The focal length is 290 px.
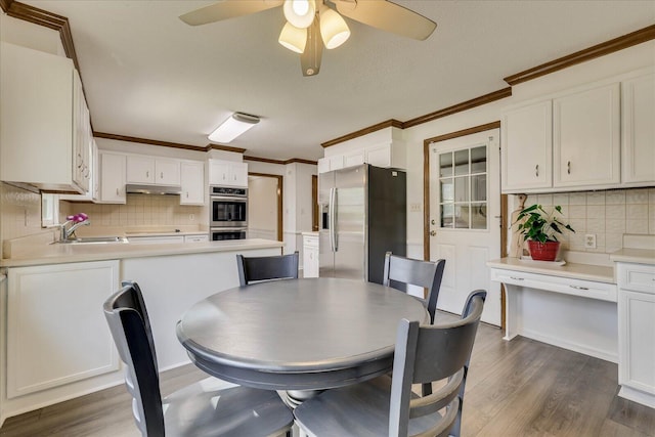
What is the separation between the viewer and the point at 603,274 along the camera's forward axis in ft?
6.69

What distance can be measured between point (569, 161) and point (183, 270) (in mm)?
3125

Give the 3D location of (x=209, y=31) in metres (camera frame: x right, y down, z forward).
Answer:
(-0.81, -1.28, 2.00)

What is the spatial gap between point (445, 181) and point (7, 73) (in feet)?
12.2

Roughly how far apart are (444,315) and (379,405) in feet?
8.72

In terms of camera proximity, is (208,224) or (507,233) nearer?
(507,233)

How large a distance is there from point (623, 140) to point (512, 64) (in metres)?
0.99

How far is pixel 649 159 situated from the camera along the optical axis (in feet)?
6.44

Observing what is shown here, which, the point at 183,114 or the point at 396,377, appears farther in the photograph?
the point at 183,114

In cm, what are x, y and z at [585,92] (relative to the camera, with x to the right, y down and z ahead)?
(195, -95, 222)

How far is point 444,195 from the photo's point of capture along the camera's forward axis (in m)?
3.53

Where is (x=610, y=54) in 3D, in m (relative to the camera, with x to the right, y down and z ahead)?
(2.12, -1.23, 2.20)

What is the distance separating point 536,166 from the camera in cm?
247

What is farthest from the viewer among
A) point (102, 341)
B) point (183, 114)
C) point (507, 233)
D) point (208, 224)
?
point (208, 224)

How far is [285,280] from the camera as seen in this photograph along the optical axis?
172 cm

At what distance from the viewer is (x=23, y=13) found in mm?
1766

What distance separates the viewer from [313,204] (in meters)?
6.51

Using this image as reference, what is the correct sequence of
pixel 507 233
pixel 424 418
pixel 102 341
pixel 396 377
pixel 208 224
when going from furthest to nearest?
pixel 208 224
pixel 507 233
pixel 102 341
pixel 424 418
pixel 396 377

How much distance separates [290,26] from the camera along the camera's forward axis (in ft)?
4.67

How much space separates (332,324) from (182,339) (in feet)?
1.61

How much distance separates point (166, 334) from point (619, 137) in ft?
11.7

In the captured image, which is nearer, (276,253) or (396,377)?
(396,377)

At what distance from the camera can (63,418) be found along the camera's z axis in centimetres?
168
